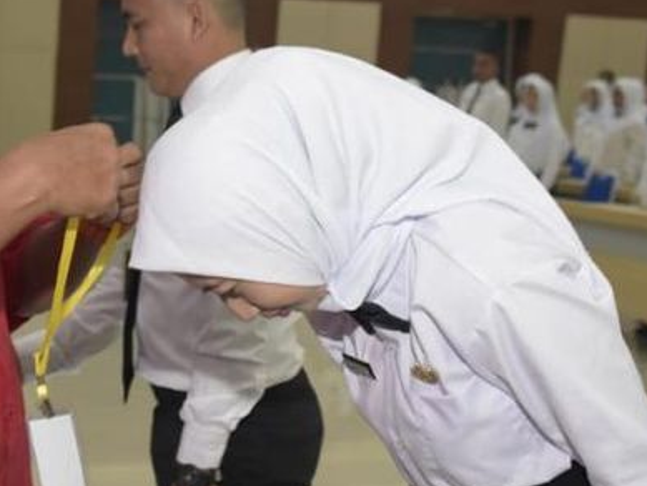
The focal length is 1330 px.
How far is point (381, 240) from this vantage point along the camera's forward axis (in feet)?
4.84

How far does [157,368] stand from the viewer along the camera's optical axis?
8.23ft

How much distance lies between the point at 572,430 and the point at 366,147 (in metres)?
0.38

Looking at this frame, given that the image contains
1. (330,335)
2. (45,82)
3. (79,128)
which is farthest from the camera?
(45,82)

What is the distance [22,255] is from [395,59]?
43.2 feet

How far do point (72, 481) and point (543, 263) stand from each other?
728 mm

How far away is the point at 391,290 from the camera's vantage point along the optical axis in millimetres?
1526

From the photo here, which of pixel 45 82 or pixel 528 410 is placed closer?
pixel 528 410

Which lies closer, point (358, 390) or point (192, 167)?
point (192, 167)

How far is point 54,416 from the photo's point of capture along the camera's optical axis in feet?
5.92

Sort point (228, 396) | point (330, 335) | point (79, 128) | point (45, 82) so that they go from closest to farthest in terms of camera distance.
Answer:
1. point (79, 128)
2. point (330, 335)
3. point (228, 396)
4. point (45, 82)

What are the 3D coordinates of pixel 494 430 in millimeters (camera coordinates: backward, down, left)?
(-1547, 216, -198)

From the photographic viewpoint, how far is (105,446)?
552 cm

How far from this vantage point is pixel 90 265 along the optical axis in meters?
1.80

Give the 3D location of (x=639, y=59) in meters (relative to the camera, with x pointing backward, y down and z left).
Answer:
(-15.90, -2.19, -3.75)

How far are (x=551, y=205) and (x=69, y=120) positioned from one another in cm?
1232

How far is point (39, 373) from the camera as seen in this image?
174 cm

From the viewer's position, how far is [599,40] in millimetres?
15646

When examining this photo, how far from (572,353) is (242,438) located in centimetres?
115

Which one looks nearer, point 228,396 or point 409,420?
point 409,420

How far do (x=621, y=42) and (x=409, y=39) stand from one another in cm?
274

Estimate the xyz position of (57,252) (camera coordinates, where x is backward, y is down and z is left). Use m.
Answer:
(-1.79, 0.01, 0.36)

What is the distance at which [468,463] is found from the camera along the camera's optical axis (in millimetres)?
1569
